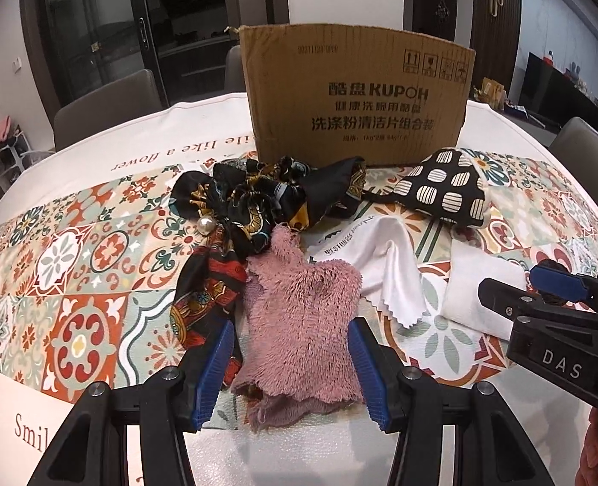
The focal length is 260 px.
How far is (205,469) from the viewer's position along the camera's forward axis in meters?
0.097

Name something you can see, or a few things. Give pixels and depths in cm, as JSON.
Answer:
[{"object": "pink fluffy cloth", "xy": [302, 308], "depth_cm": 12.8}, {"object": "dark printed scarf", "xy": [251, 205], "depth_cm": 18.1}]

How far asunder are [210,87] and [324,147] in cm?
323.7

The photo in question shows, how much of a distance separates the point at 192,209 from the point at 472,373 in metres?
0.258

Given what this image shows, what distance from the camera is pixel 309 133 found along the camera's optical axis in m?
0.226

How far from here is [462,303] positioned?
15.7cm

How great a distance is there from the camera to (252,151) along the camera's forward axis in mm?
305

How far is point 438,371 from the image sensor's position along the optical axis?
0.430 ft

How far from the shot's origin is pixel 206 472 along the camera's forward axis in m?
0.096

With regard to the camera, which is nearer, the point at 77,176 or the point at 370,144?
the point at 370,144

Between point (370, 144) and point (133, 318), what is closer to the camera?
point (133, 318)

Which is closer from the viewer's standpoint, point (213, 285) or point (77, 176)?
point (213, 285)

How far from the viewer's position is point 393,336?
5.90 inches

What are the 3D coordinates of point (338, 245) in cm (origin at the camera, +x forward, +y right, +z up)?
(19.5, 2.9, -0.2)

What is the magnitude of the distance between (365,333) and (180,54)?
348.2 centimetres

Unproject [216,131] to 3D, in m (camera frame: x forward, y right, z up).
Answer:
(0.363, -0.124, 0.172)

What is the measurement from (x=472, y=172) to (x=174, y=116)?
0.513m

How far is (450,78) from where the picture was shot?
191mm
